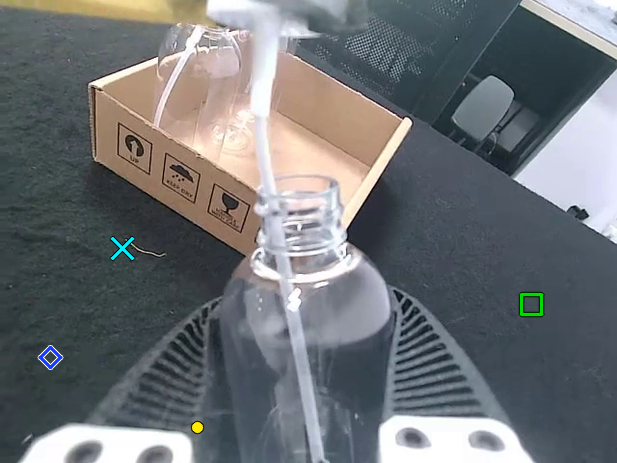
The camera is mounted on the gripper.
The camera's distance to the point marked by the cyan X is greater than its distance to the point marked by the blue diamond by 4.2 centimetres.
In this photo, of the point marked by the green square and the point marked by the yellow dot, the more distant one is the point marked by the green square.
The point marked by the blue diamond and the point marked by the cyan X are 6.2 centimetres apart.
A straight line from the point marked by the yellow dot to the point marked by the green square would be 27.4 centimetres long.
